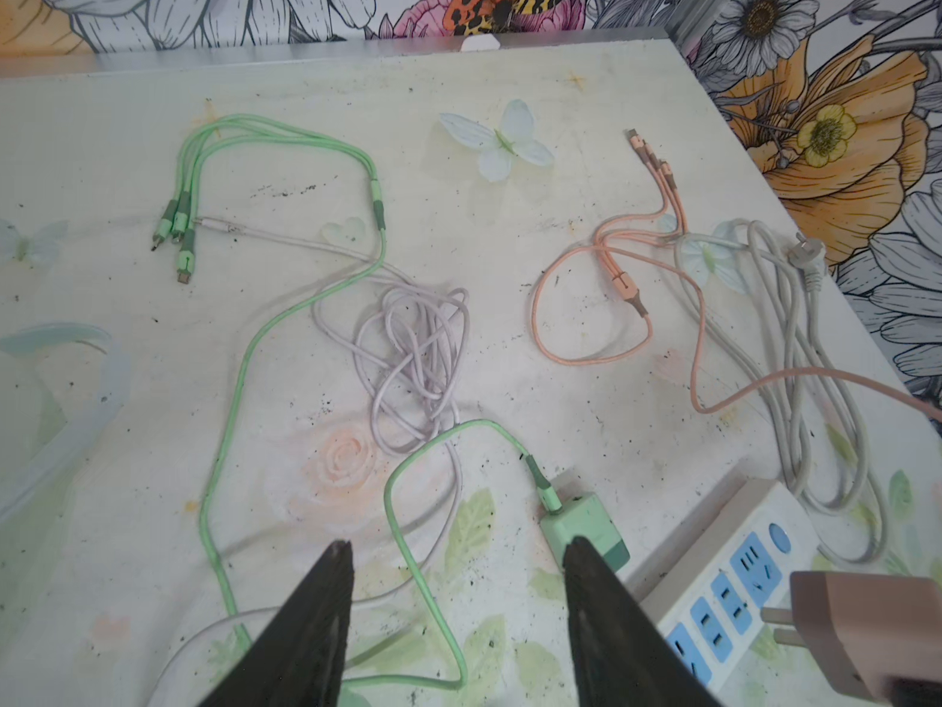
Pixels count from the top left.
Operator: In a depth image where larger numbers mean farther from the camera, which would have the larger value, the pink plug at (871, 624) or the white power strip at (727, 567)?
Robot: the white power strip
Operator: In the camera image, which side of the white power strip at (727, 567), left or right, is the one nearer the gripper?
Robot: left
